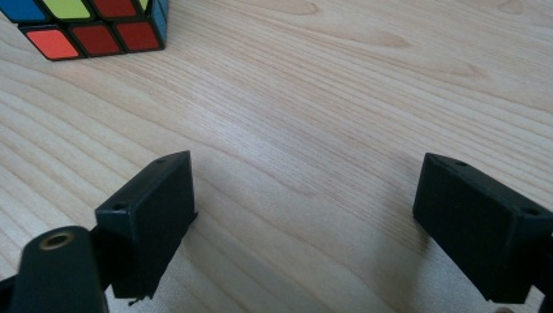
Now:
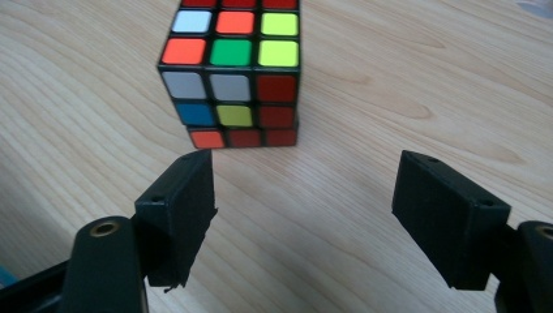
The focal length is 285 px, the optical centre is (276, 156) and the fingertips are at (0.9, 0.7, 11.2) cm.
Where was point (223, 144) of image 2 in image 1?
[77, 51]
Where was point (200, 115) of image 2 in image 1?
[24, 5]
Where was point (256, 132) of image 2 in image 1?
[104, 28]
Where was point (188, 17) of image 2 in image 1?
out of view
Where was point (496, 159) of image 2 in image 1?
[381, 45]
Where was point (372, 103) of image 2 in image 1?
[255, 4]
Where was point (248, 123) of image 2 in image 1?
[85, 13]
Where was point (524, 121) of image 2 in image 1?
[415, 9]
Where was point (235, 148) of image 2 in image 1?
[94, 56]
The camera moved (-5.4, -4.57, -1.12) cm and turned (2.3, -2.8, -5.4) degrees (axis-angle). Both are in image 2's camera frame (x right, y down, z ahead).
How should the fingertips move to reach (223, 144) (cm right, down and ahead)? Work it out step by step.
In image 1: (77, 51)
Lens distortion: small
Without the rotation = (77, 51) rotated by (-2.3, 2.8, 5.4) degrees = (109, 50)
Disparity in x = 109 − 223 = -114 px
Pixels from centre = 109 − 276 = -167 px
Depth = (focal length × move right − pixels from centre × move ahead) / disparity = (285 × (-5.4) − (-167) × (-1.12)) / (-114) = (-1539 − 187.04) / (-114) = -1726.04 / (-114) = 15.1 cm
Right of the camera = (x − centre x) × depth / focal length = (223 − 276) × 15.1 / 285 = -2.8 cm
Down from the camera = (y − centre y) × depth / focal length = (144 − 156) × 15.1 / 285 = -0.6 cm
From the fingertips = (right, down, depth) − fingertips = (-2.8, -0.6, 15.1) − (0.9, 0.7, 11.2) = (-3.7, -1.3, 3.9) cm
If I closed now, would that point be between the fingertips? no
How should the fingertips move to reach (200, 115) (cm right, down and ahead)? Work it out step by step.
In image 1: (24, 5)
Lens distortion: small
Without the rotation = (24, 5) rotated by (-2.3, 2.8, 5.4) degrees = (66, 4)
Disparity in x = 66 − 200 = -134 px
Pixels from centre = 66 − 276 = -210 px
Depth = (focal length × move right − pixels from centre × move ahead) / disparity = (285 × (-5.4) − (-210) × (-1.12)) / (-134) = (-1539 − 235.2) / (-134) = -1774.2 / (-134) = 13.2 cm
Right of the camera = (x − centre x) × depth / focal length = (200 − 276) × 13.2 / 285 = -3.5 cm
Down from the camera = (y − centre y) × depth / focal length = (115 − 156) × 13.2 / 285 = -1.9 cm
From the fingertips = (right, down, depth) − fingertips = (-3.5, -1.9, 13.2) − (0.9, 0.7, 11.2) = (-4.4, -2.6, 2.0) cm
If I closed now, would that point be between the fingertips? no
